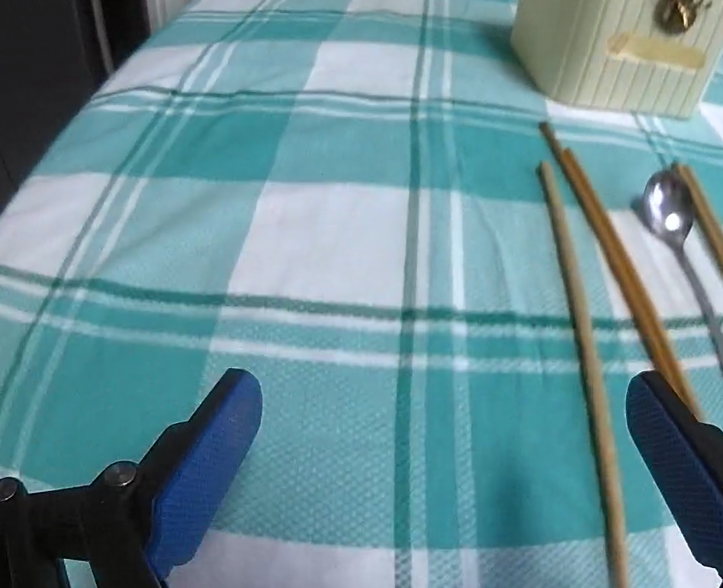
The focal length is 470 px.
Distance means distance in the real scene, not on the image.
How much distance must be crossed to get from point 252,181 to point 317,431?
0.463 feet

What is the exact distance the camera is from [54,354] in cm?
17.8

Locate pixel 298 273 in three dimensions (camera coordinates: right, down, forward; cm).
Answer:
(-2.8, -0.9, 20.8)

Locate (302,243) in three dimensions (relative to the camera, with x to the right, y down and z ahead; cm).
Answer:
(-2.8, -2.3, 21.9)

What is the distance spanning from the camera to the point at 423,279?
20.6 centimetres

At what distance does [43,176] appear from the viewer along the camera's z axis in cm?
25.0

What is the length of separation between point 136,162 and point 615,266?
0.904 feet

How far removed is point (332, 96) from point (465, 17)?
211mm

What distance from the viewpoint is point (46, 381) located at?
0.170 meters

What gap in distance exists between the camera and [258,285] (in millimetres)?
204

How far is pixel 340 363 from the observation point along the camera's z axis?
182 millimetres

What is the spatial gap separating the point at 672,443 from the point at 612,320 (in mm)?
123

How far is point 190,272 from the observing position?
0.208 meters

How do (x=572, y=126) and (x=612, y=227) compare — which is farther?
(x=572, y=126)

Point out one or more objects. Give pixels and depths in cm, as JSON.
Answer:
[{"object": "cloth", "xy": [309, 195], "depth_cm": 23.8}, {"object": "holder", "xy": [628, 32], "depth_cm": 24.9}]

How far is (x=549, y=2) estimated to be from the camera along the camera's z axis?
27.4 cm

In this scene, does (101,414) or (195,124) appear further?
(195,124)

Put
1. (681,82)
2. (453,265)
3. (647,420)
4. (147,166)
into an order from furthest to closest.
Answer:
1. (681,82)
2. (147,166)
3. (453,265)
4. (647,420)
